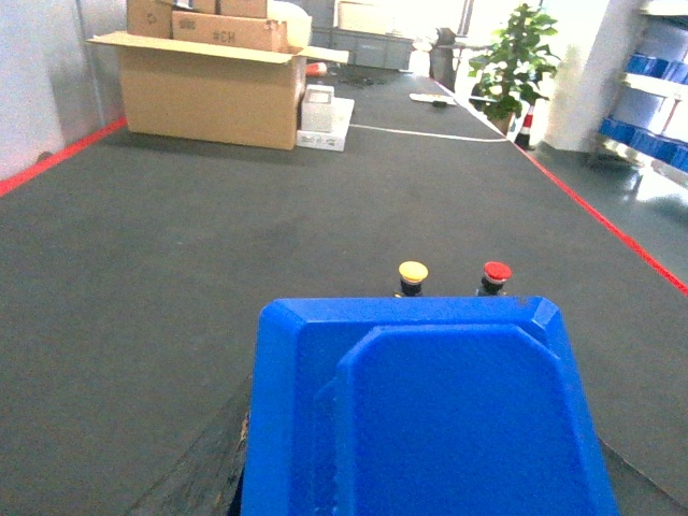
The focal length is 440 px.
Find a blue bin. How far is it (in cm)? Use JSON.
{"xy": [414, 405], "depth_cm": 6.2}
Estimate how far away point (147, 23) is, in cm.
108.4
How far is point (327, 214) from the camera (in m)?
0.90
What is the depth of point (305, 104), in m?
1.20
